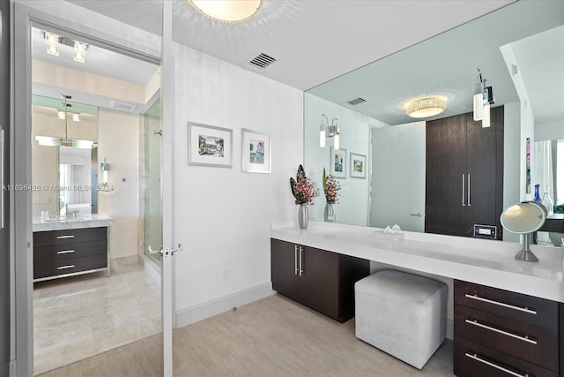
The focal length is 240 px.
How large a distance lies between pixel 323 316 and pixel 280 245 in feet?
2.96

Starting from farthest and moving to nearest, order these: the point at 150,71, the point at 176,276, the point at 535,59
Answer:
the point at 150,71, the point at 176,276, the point at 535,59

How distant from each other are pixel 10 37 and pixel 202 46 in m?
1.36

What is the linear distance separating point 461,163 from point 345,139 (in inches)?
50.9

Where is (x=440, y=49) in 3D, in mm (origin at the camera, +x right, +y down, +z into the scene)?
(1445, -1272, 2213)

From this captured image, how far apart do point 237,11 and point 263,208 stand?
2.02m

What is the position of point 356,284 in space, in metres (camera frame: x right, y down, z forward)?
(0.66, 0.86, 2.16)

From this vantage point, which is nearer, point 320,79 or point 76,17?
point 76,17

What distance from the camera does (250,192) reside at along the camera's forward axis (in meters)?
2.93

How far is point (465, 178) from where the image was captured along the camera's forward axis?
2.08m

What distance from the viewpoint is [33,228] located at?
5.89ft

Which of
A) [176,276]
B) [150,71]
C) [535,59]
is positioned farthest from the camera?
[150,71]

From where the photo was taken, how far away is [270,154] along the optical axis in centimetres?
312

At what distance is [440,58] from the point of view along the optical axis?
2.25 metres

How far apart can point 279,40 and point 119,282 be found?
3080mm

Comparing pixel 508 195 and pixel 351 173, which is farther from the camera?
pixel 351 173

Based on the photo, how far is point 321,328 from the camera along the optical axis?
7.61 feet

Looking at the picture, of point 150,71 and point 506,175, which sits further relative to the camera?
point 150,71

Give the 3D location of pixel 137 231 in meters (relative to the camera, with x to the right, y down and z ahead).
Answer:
(-1.70, 0.51, 2.83)

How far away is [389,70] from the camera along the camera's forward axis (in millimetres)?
2588

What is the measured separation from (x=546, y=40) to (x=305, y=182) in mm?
2300

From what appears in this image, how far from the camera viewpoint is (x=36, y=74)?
2.01 meters

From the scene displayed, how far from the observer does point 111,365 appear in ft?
5.97
